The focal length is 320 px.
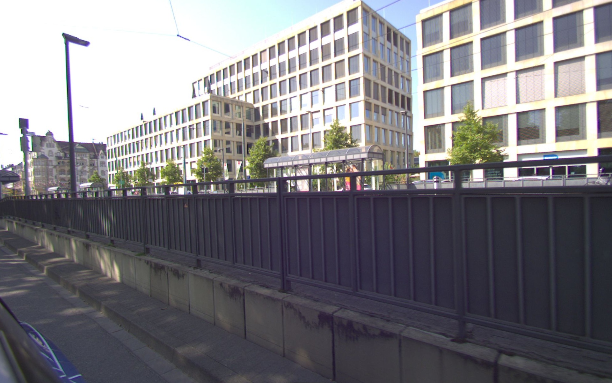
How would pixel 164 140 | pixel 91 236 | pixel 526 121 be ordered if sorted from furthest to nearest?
pixel 164 140 → pixel 526 121 → pixel 91 236

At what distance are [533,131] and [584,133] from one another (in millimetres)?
7595

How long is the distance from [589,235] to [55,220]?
32.8 feet

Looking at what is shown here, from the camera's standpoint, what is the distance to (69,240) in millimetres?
6711

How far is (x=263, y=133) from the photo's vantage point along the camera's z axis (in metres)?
67.9

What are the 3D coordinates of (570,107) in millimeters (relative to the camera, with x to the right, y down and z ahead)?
(22641, -6794, 26711)

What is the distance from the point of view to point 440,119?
33.2m

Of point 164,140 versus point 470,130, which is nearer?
point 470,130

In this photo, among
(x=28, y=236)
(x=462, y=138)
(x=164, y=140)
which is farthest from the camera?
(x=164, y=140)

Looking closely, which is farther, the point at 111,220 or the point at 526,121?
the point at 526,121

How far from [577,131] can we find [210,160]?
44.6m

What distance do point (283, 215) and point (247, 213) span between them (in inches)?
161

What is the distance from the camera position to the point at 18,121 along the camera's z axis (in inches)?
478

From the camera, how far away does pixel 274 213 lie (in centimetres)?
1810

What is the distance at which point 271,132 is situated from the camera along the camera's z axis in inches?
2601

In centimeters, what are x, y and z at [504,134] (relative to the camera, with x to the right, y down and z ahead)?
(1904, -508, 2984)

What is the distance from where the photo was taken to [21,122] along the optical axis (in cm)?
1221

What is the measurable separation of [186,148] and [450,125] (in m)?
52.6

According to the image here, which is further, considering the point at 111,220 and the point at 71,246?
the point at 71,246

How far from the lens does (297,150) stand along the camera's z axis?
6140cm

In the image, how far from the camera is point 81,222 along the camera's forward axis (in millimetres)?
6510

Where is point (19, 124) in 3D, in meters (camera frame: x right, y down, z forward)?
(-10.72, -2.45, 12.11)

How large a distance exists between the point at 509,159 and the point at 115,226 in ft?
109
